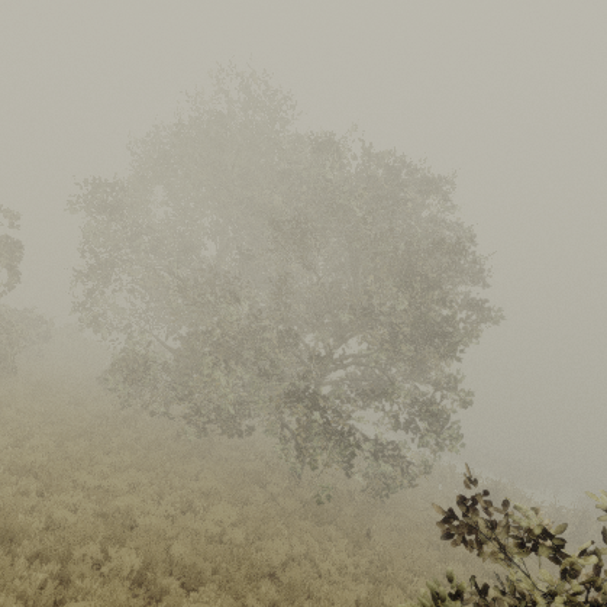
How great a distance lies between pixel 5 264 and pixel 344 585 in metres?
14.9

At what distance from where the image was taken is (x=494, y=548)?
4.87m

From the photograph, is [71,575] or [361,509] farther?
[361,509]

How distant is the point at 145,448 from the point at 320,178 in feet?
35.0

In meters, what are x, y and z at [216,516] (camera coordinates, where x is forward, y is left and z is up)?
(10.40, 1.90, -4.72)

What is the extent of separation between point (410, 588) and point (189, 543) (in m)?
4.98

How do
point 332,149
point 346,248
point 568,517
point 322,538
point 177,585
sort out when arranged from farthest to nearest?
point 568,517 → point 346,248 → point 332,149 → point 322,538 → point 177,585

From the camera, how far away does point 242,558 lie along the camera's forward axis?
28.8 ft

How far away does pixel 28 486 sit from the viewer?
965 cm

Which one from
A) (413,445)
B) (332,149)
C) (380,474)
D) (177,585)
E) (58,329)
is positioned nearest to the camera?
(177,585)

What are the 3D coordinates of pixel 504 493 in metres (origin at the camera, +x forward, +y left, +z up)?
(24.72, -10.97, -10.25)

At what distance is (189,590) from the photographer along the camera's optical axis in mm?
8254

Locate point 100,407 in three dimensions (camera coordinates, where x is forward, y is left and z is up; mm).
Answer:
(19104, 8137, -4188)

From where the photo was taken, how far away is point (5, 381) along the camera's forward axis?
60.8ft

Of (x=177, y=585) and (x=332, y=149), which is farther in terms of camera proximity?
(x=332, y=149)

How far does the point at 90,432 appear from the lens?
1478 centimetres

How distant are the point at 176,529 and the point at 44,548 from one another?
2.66 metres

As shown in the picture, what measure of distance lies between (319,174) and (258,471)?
1080 centimetres

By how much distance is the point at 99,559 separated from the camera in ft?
25.4

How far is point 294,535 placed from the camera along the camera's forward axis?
11.6 meters

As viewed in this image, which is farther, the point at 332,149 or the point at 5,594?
the point at 332,149
